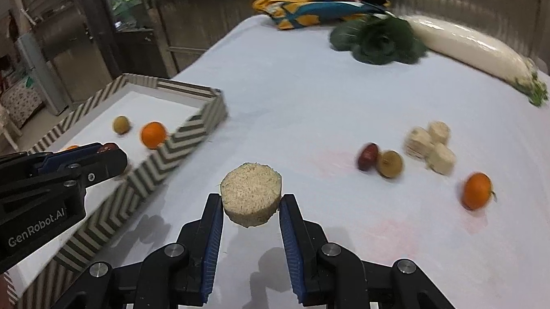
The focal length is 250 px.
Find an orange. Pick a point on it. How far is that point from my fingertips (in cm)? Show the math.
Where the fingertips would meet: at (248, 208), depth: about 12.9 cm
Orange: at (152, 135), depth: about 27.0 cm
Ahead = object depth - fingertip depth = 27.0 - 12.9 = 14.1 cm
Right of the fingertips: about -10.6 cm
Down from the fingertips: about -4.1 cm
Total distance = sqrt(ahead^2 + right^2 + down^2) = sqrt(14.1^2 + (-10.6)^2 + (-4.1)^2) = 18.1 cm
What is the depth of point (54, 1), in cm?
131.7
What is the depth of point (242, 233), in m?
0.193
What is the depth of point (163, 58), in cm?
126.0
